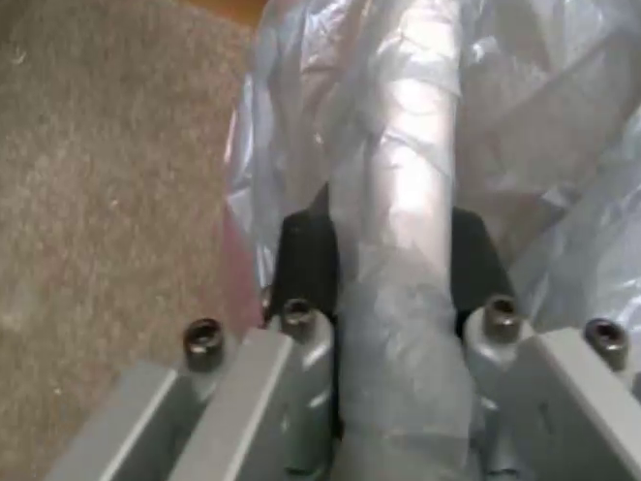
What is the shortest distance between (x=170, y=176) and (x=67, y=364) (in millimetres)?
121

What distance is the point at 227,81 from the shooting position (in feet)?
1.322

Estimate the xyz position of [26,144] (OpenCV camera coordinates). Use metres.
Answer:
(-0.215, -0.053, 0.347)

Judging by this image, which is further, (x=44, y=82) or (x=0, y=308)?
(x=44, y=82)

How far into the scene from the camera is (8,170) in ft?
1.114

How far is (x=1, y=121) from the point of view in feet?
1.142

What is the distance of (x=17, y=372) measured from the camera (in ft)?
1.005

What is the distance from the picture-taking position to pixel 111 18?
39.3 cm

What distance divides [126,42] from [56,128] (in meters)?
0.079

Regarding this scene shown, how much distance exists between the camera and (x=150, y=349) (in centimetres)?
33.3

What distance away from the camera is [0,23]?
0.369 m

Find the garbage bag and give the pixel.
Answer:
(486, 92)

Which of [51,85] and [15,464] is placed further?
[51,85]

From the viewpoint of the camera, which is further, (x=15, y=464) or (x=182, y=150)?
(x=182, y=150)

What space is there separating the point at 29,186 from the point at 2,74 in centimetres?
7.8

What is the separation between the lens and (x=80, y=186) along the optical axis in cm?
34.8

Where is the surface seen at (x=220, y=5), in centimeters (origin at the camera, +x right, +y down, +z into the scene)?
(-8.8, -15.5, 41.0)

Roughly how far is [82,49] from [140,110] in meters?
0.062
